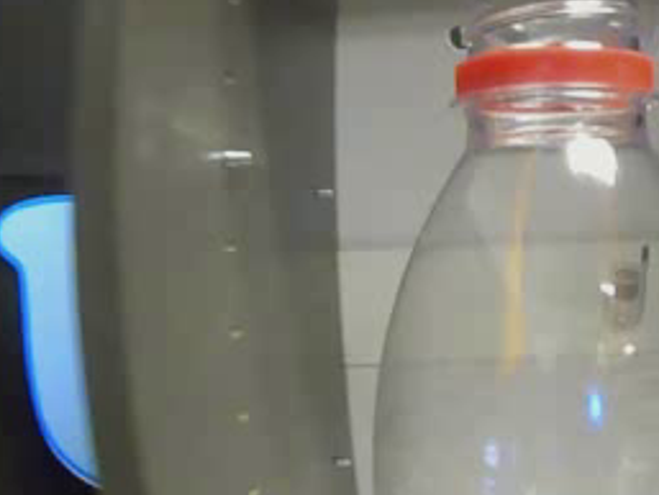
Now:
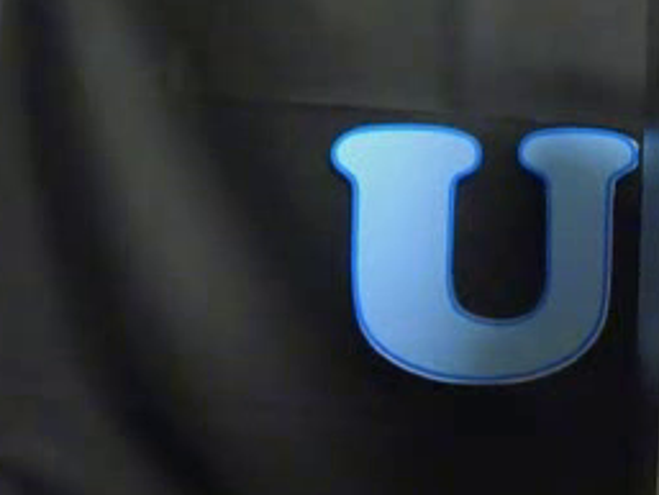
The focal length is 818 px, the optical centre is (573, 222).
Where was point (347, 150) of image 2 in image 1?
[9, 227]
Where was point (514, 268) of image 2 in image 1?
hidden
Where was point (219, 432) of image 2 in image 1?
out of view
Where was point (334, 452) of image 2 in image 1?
out of view
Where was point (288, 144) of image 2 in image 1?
out of view
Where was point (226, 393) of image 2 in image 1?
out of view
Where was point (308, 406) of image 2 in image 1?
out of view
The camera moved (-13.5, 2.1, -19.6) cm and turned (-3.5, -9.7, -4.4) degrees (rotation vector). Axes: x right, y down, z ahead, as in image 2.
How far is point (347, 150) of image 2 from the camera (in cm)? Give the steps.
In image 1: (9, 227)
Lens distortion: too large to triangulate
Depth: about 84.5 cm
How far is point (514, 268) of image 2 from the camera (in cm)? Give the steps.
In image 1: hidden, so can't triangulate
Depth: about 85.4 cm
